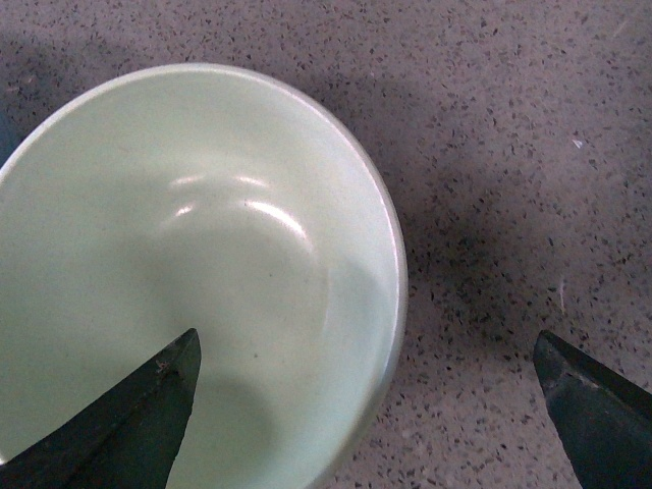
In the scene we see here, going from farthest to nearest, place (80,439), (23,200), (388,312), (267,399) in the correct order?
(267,399) → (23,200) → (388,312) → (80,439)

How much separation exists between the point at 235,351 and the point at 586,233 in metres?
0.14

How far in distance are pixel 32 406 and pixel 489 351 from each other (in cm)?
15.4

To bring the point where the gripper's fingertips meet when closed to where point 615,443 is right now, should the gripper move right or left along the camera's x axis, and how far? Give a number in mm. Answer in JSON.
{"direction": "right", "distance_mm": 47}

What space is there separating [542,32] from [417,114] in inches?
2.42

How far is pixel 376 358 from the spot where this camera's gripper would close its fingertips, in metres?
0.007

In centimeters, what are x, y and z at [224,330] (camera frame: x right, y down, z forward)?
(-4.1, 3.3, 16.5)

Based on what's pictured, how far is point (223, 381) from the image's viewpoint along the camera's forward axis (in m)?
0.16

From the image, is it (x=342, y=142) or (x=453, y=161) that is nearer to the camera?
(x=342, y=142)

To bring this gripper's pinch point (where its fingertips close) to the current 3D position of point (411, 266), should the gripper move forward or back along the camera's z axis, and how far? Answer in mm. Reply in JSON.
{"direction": "forward", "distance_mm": 58}

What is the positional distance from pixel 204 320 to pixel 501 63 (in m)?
0.16

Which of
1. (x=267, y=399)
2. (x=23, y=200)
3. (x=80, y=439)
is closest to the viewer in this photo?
(x=80, y=439)

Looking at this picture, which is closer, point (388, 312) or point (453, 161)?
point (388, 312)

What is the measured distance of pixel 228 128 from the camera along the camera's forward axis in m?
0.14

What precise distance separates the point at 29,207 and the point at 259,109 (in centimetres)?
8.1

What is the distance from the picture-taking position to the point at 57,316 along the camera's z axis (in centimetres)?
14.0

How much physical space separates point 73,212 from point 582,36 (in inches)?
8.14

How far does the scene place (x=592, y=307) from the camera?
0.483 feet

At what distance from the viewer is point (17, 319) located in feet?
0.43

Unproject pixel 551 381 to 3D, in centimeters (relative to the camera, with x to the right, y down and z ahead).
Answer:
(5.2, 3.1, 9.4)

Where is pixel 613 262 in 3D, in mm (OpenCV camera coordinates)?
(106, 5, 148)

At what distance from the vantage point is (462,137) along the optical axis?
163 millimetres

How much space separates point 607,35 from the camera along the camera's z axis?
161mm

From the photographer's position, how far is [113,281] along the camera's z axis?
0.16 metres

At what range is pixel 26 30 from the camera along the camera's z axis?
0.20 meters

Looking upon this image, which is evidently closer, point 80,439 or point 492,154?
point 80,439

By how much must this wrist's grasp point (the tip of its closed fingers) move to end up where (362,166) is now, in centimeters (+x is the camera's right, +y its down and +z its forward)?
(0.1, -4.4, 0.6)
